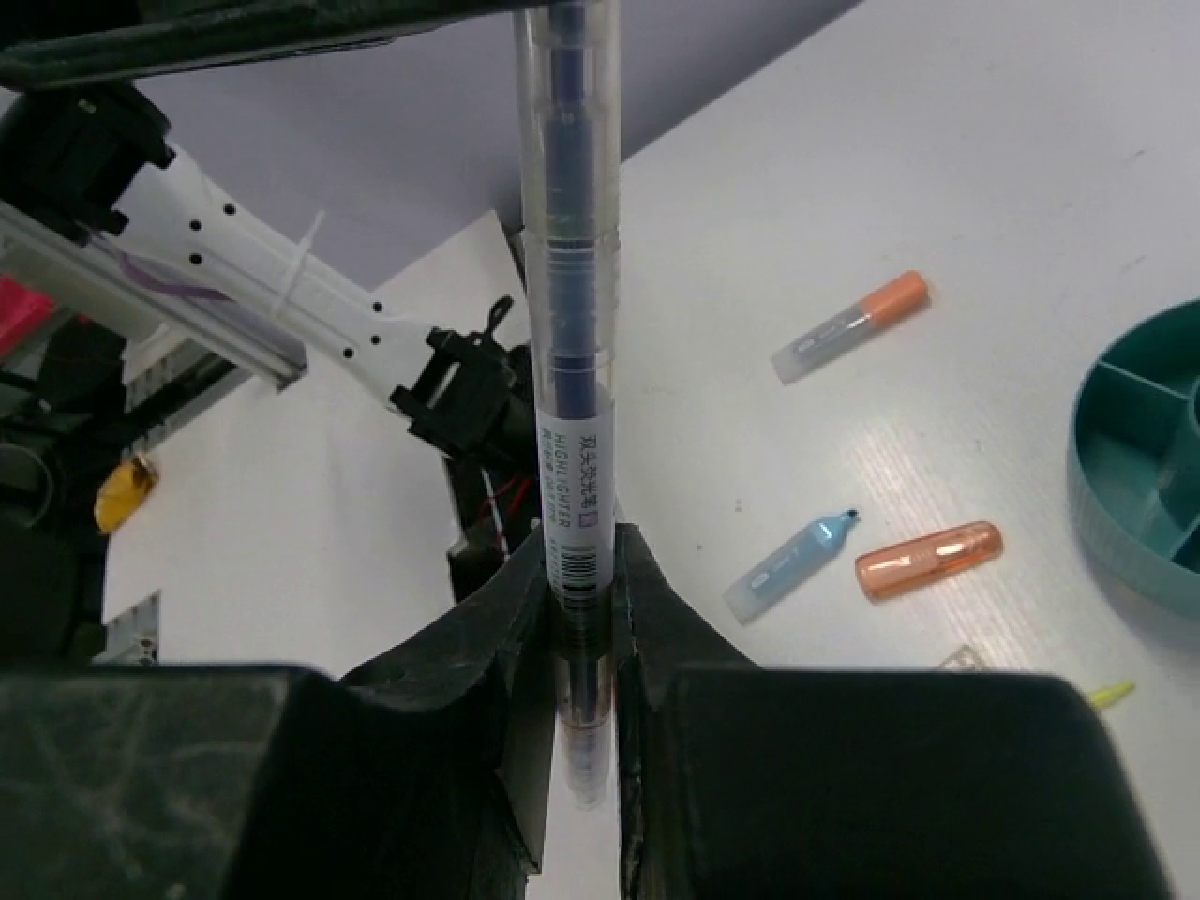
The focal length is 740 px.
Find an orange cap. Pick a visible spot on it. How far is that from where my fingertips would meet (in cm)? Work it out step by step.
Where the fingertips would meet: pixel (587, 539), depth: about 14.9 cm
Orange cap: pixel (906, 291), depth: about 51.2 cm
Ahead = object depth - fingertip depth = 51.2 - 14.9 = 36.3 cm
Right of the fingertips: about 20.9 cm
Down from the fingertips: about -12.6 cm
Distance = sqrt(ahead^2 + right^2 + down^2) = sqrt(36.3^2 + 20.9^2 + (-12.6)^2) = 43.7 cm
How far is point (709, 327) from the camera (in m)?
0.60
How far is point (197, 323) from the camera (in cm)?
73.9
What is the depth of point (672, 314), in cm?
62.0
